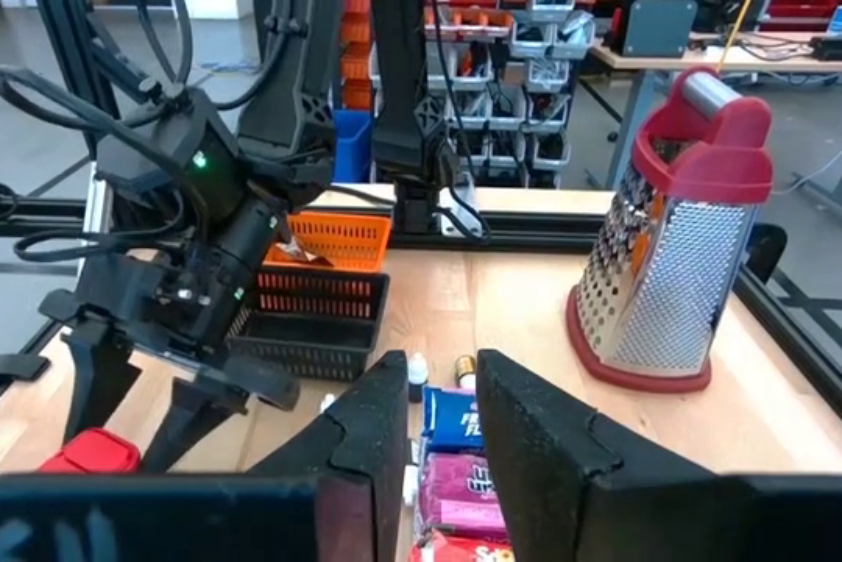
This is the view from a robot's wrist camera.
the black basket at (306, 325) offset left or right of the jaws ... Left 9.7 cm
the blue carton at (452, 430) side relative to gripper (left/right) ... Right
required vertical fingertip shift to the blue carton at (452, 430), wrist frame ... Down 10.6 cm
EE-frame vertical error the pink carton at (459, 505) ... Down 12.1 cm
